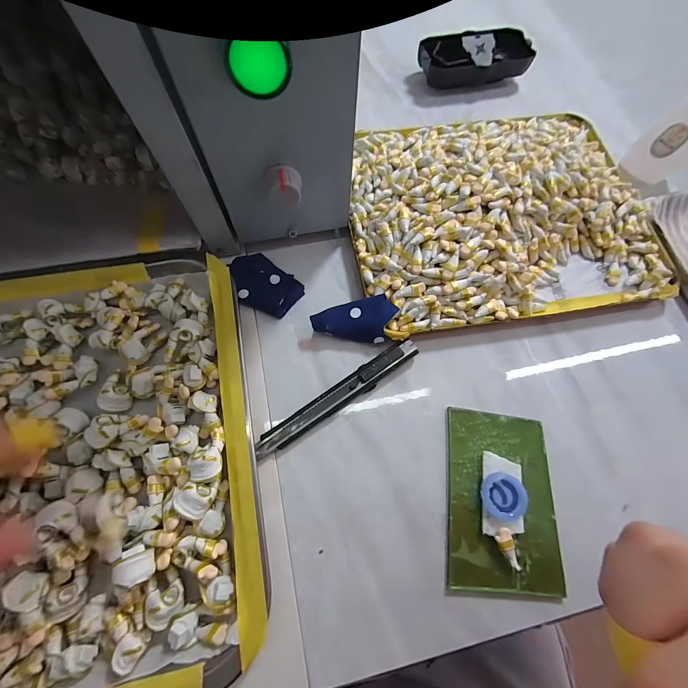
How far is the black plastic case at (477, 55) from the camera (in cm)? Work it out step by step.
Opposite edges: (420, 67), (535, 49)
Physical size across the line of sight ≈ 11.9 cm
Size in pixels = √((535 - 420)² + (67 - 49)²) = 116 px
Focal length ≈ 320 px
Depth = focal length × physical size / size in pixels = 320 × 11.9 / 116 = 32.8 cm
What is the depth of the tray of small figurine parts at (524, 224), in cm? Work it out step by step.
Opposite edges: (354, 252), (646, 204)
Physical size across the line of sight ≈ 23.9 cm
Size in pixels = √((646 - 354)² + (252 - 204)²) = 296 px
Depth = focal length × physical size / size in pixels = 320 × 23.9 / 296 = 25.8 cm
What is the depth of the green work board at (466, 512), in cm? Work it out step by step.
Opposite edges: (505, 414), (505, 595)
Physical size across the line of sight ≈ 11.4 cm
Size in pixels = 595 - 414 = 181 px
Depth = focal length × physical size / size in pixels = 320 × 11.4 / 181 = 20.2 cm
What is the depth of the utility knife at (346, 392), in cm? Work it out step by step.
Opposite edges: (255, 456), (415, 344)
Physical size across the line of sight ≈ 13.4 cm
Size in pixels = √((415 - 255)² + (456 - 344)²) = 195 px
Depth = focal length × physical size / size in pixels = 320 × 13.4 / 195 = 22.0 cm
